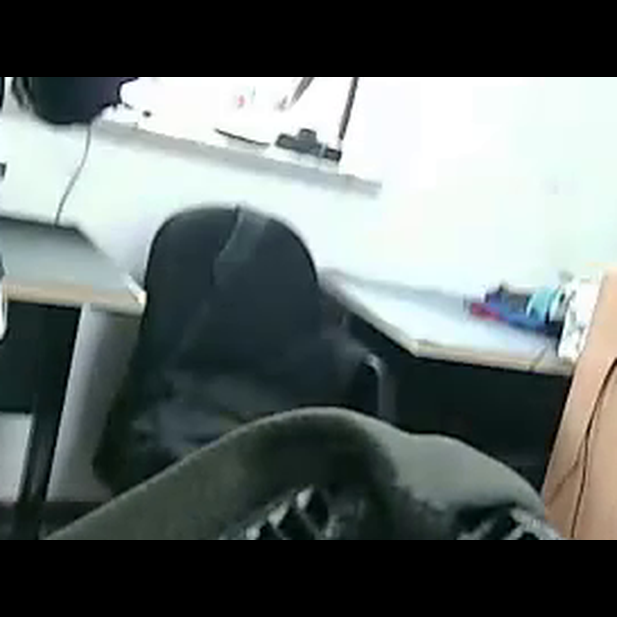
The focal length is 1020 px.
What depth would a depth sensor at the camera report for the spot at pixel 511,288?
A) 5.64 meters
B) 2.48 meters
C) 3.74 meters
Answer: B) 2.48 meters
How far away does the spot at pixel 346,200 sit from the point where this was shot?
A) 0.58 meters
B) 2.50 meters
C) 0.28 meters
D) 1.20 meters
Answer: B) 2.50 meters
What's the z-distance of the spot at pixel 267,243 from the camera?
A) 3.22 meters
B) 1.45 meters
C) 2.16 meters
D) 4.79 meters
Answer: C) 2.16 meters
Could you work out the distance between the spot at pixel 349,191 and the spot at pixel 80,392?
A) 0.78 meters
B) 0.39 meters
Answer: A) 0.78 meters
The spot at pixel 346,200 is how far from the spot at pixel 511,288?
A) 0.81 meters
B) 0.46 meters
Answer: B) 0.46 meters
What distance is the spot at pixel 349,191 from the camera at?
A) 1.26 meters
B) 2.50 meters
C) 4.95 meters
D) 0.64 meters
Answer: B) 2.50 meters
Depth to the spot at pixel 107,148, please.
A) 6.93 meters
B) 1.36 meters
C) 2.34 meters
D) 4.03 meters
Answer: C) 2.34 meters
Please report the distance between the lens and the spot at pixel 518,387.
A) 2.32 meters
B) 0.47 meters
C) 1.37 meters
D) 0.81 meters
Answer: A) 2.32 meters
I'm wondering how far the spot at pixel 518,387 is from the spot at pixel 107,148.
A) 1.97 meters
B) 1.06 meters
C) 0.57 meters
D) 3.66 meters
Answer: B) 1.06 meters
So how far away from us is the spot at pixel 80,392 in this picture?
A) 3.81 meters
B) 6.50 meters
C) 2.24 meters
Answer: C) 2.24 meters
